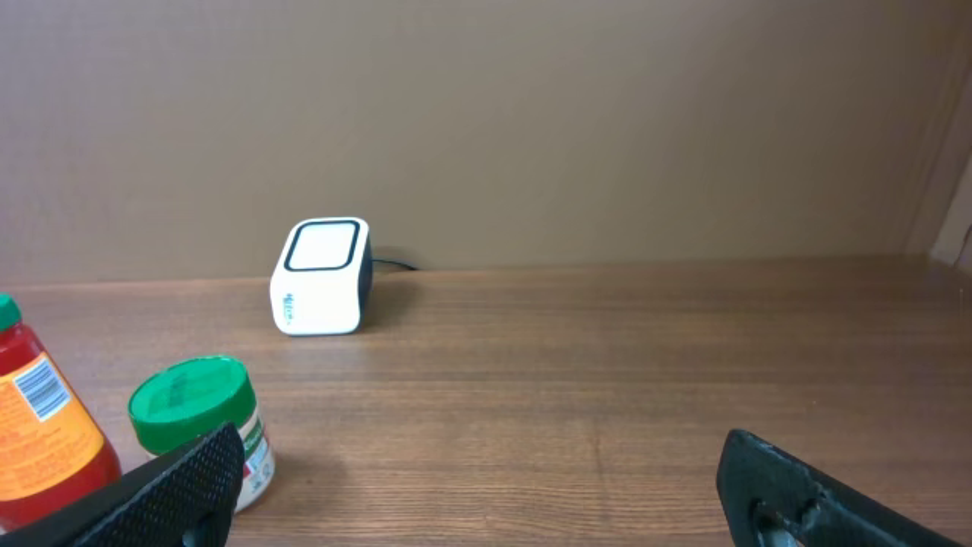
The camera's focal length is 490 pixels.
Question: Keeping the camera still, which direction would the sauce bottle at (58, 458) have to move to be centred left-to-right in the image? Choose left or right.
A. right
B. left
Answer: A.

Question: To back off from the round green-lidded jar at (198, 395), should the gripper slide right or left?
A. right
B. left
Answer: A.

